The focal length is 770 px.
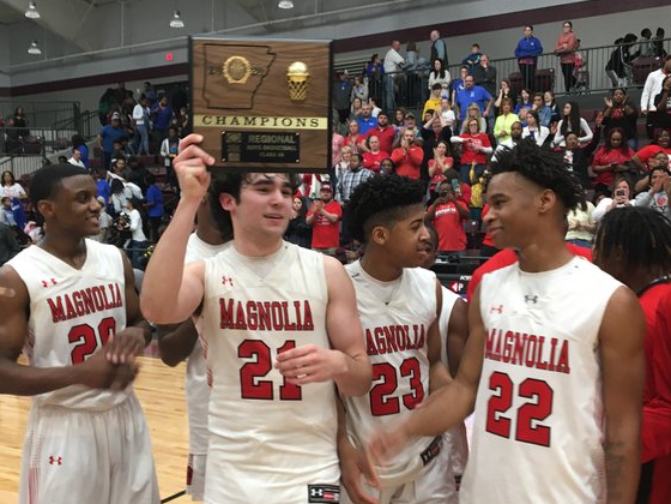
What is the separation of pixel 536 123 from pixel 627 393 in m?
10.0

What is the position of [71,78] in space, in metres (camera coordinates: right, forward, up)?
(-9.24, 27.01, 6.04)

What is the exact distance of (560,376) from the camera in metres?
2.21

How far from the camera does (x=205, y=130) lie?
88.4 inches

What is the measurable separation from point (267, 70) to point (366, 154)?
10.1 metres

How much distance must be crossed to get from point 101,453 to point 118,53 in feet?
80.9

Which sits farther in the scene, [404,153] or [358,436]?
[404,153]

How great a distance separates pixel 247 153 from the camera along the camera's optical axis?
226cm

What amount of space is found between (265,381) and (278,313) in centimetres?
22

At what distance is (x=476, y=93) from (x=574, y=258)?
1197cm

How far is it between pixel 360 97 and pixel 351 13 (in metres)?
4.75

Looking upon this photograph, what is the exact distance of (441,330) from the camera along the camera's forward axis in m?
2.90

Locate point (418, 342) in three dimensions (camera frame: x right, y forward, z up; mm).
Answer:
(300, 2761, -326)

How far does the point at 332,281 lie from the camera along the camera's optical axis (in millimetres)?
2492

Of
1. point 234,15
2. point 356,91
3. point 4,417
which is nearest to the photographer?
point 4,417

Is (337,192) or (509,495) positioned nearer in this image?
(509,495)

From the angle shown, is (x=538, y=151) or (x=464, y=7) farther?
(x=464, y=7)

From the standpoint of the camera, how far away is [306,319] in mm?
2437

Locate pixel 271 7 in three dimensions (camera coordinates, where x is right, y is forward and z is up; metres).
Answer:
(-1.77, 21.46, 6.71)

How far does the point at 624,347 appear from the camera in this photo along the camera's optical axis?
2.15 metres

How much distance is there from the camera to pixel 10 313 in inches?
110

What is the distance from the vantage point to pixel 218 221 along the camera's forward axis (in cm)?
323

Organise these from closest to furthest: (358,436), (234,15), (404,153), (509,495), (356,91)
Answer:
1. (509,495)
2. (358,436)
3. (404,153)
4. (356,91)
5. (234,15)
